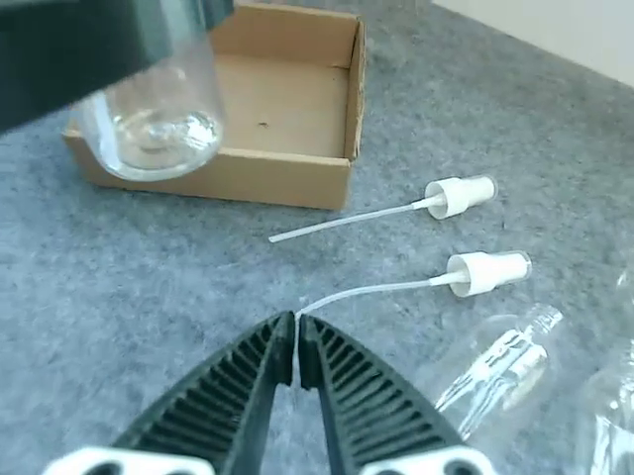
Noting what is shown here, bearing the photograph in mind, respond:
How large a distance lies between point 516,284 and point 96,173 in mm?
244

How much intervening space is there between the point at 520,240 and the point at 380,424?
0.705ft

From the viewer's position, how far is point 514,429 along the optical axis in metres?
0.205

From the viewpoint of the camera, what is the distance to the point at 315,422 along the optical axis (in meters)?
0.199

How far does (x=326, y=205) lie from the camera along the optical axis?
26.2 cm

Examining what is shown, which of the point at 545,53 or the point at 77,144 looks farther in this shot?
the point at 545,53

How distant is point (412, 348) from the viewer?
0.223 m

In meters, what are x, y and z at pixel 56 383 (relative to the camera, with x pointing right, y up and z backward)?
(-0.121, -0.065, -0.199)

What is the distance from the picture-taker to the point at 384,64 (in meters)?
0.360

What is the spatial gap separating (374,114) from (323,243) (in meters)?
0.122

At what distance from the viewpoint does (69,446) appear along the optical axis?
0.607 feet

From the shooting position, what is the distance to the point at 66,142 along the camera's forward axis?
0.767ft

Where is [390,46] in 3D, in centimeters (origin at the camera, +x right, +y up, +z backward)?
(5.3, 16.2, -37.6)

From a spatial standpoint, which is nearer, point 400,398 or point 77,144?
point 400,398

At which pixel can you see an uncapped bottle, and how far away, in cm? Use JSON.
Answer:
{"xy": [494, 360], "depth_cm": 22.4}

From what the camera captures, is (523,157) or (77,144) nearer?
(77,144)

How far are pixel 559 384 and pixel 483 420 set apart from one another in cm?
4.5

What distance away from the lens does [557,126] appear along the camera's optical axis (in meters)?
0.334
